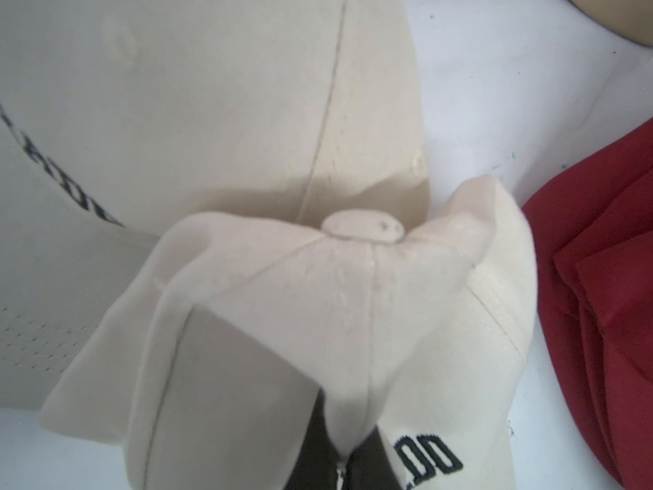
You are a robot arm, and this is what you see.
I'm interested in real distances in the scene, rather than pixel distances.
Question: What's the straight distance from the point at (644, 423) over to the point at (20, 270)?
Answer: 28.3 cm

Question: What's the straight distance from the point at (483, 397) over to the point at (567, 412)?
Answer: 10.0 cm

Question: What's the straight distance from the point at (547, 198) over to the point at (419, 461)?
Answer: 13.0 cm

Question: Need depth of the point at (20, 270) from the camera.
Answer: 12.8 cm

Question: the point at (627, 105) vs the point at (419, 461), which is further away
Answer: the point at (627, 105)

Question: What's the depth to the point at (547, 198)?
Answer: 13.4 cm

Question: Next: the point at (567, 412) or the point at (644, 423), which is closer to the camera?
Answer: the point at (644, 423)

